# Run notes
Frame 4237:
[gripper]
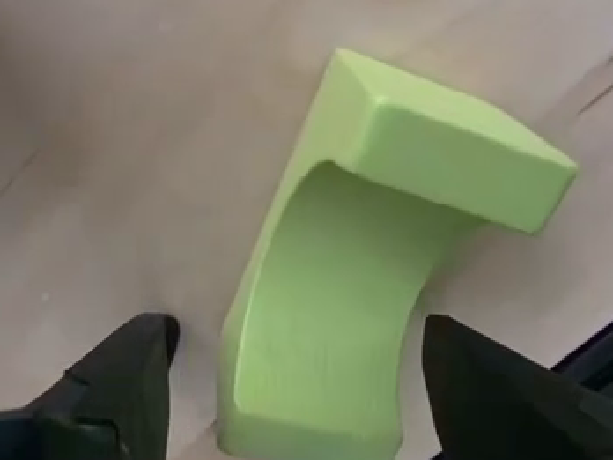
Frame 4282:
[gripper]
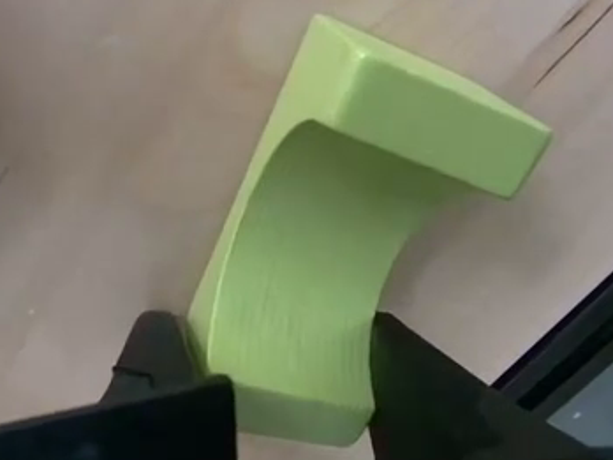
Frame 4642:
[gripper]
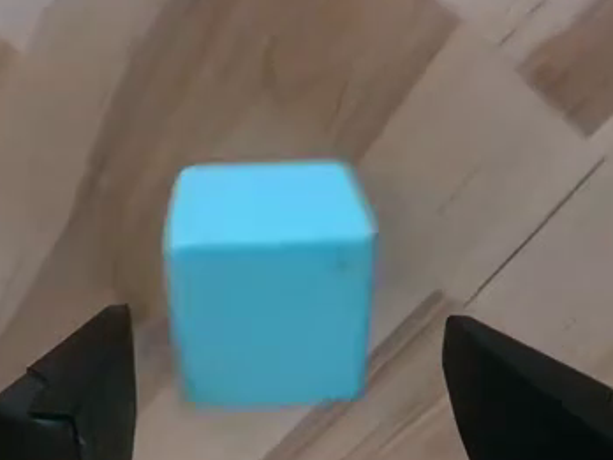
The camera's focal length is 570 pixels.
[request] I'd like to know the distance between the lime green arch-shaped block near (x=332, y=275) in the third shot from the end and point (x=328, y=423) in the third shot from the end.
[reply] about 23 mm
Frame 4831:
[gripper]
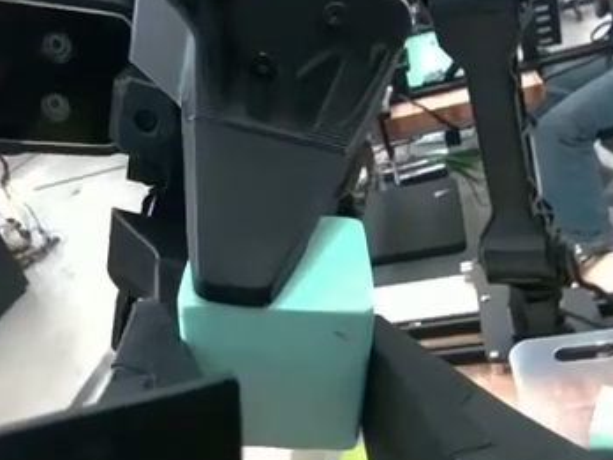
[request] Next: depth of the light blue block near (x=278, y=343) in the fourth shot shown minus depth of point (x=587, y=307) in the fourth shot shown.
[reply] about -547 mm
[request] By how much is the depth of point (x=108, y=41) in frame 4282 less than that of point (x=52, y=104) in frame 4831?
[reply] 88 mm
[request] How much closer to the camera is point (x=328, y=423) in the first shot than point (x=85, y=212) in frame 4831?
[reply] 4489 mm
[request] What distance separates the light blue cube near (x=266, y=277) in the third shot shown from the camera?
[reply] about 80 mm
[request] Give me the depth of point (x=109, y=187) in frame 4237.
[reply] about 91 mm
